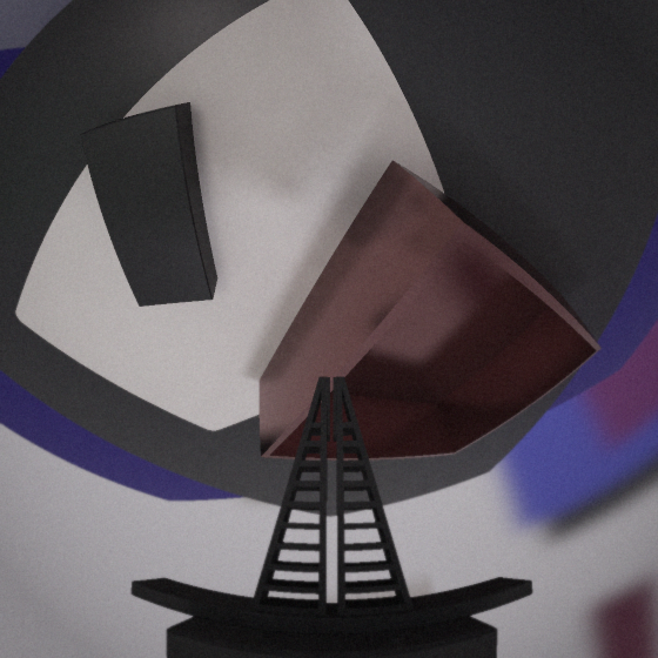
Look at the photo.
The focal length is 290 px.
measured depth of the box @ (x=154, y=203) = 121 mm
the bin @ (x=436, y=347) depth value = 286 mm
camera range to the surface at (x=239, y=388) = 294 mm
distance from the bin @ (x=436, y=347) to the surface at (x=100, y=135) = 315 mm
